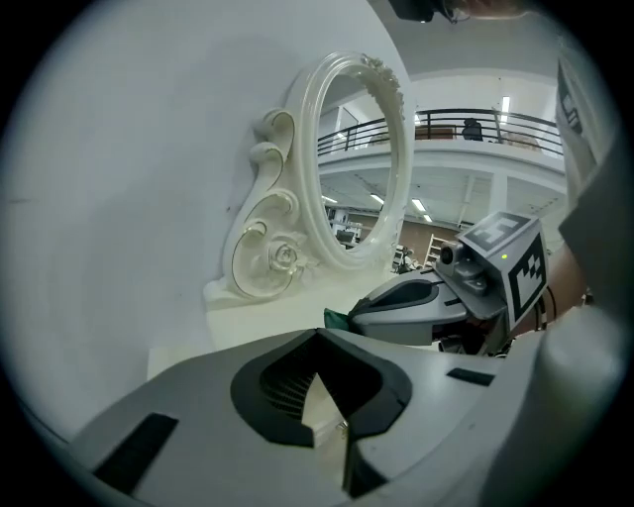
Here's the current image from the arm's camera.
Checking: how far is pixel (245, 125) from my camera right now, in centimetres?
18.3 cm.
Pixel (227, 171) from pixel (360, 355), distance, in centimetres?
27.0 cm.
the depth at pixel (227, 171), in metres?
0.194 m.
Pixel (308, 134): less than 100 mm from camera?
No.
